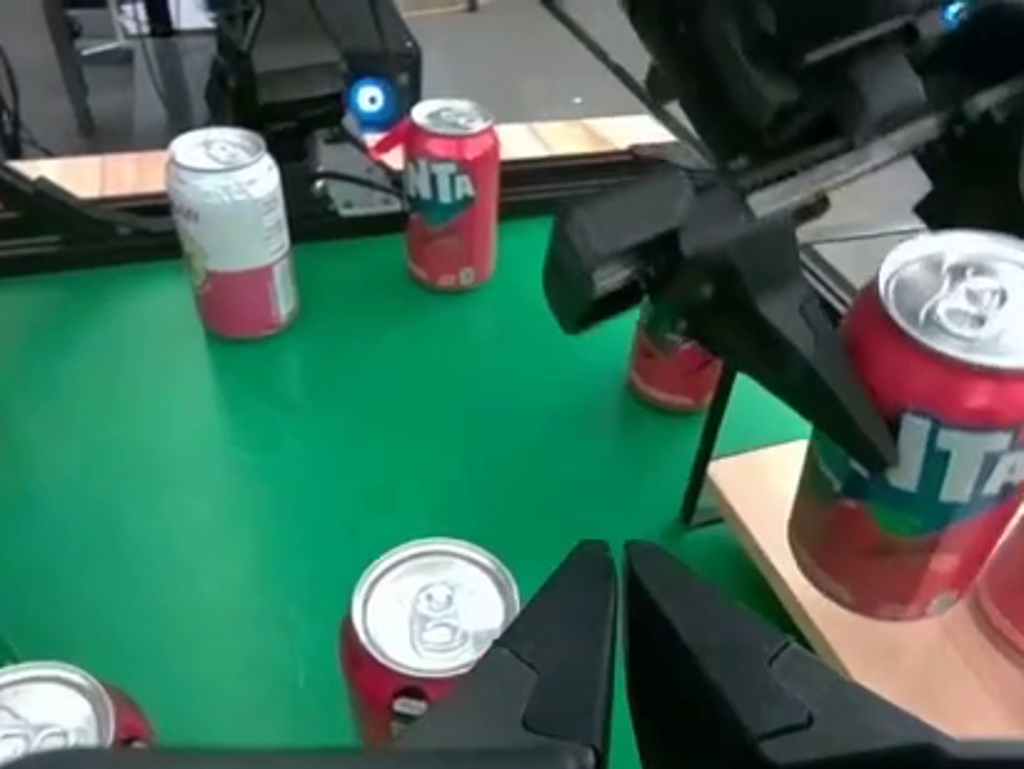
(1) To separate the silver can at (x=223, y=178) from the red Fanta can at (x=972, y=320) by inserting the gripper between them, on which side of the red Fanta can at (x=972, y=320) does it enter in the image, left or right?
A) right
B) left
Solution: B
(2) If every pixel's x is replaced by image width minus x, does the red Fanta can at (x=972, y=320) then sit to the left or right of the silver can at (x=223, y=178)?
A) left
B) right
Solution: A
